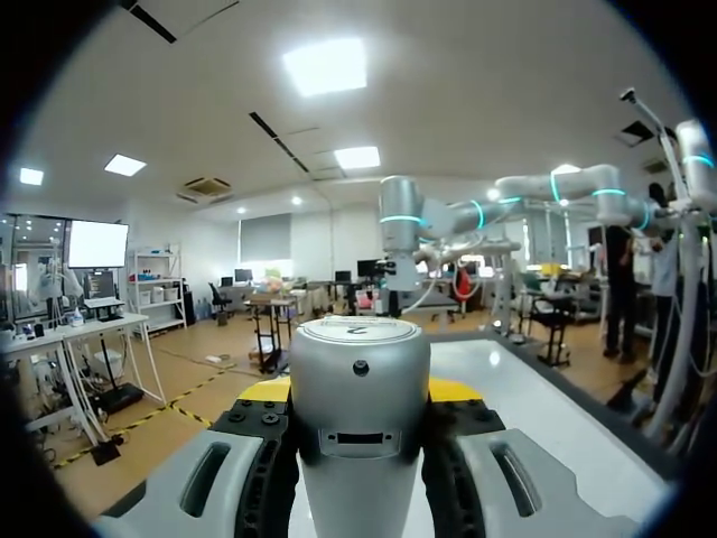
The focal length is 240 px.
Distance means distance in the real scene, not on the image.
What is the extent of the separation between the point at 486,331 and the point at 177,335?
4353 millimetres

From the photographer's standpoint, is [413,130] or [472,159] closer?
[413,130]

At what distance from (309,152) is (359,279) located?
269.2 cm

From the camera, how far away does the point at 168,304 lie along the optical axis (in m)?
3.50

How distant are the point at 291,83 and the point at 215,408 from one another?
2.74 m

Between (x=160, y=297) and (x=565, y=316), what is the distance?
234.37 inches

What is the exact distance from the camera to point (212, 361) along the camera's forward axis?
2.27 meters

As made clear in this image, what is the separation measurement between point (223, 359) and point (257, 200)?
10.325 ft

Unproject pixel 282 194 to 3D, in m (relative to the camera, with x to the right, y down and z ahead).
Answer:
(-1.542, -1.568, 4.133)

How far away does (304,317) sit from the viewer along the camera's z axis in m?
3.90

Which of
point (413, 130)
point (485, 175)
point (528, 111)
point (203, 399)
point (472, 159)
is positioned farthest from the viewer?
point (485, 175)

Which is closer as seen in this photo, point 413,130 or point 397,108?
point 397,108

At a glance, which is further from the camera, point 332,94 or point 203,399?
point 332,94

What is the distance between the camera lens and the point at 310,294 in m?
3.87

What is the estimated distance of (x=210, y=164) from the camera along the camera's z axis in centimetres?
256.4

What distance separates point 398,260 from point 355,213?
4524 mm

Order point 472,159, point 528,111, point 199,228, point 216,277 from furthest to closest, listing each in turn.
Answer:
point 216,277
point 199,228
point 472,159
point 528,111

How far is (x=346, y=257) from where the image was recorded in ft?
16.04

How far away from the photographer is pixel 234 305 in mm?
4817

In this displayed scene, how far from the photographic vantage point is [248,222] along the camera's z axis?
16.802ft

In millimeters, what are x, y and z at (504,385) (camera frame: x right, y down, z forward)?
(288, 222, 389)

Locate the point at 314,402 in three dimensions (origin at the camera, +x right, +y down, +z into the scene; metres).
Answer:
(-0.016, 0.041, 0.069)

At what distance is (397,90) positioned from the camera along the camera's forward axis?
1.69 meters
